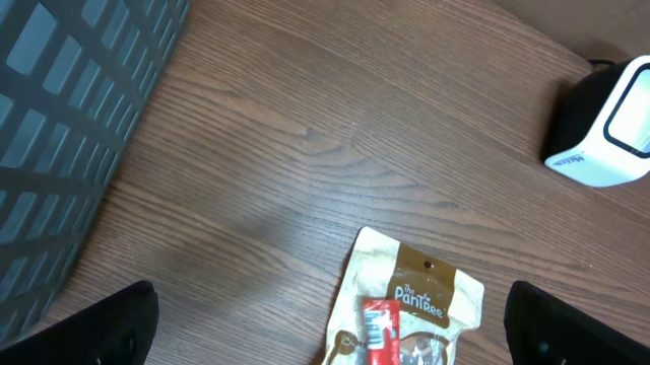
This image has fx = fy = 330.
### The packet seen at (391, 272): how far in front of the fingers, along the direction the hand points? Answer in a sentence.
In the gripper's forward direction, the gap from the tips to the packet seen at (391, 272) measures 18.2 centimetres.

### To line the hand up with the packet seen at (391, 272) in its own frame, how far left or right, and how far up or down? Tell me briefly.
You'd move 6.5 centimetres to the right and 14.9 centimetres down.

